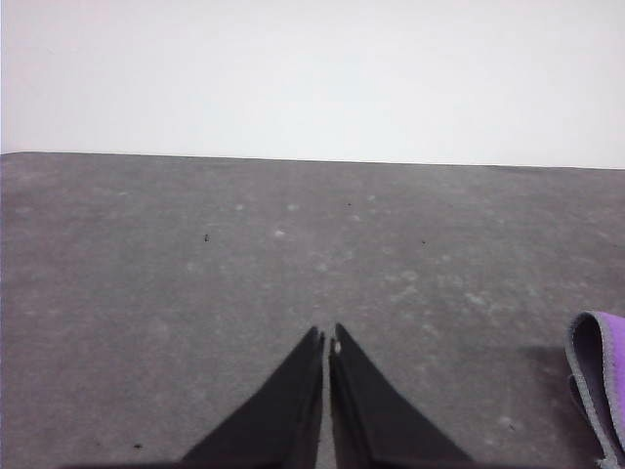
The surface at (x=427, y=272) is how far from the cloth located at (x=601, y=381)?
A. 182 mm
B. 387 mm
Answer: A
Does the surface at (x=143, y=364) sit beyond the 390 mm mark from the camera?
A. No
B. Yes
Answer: A
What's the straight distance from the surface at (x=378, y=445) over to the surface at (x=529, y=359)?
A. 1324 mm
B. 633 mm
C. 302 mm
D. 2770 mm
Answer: C
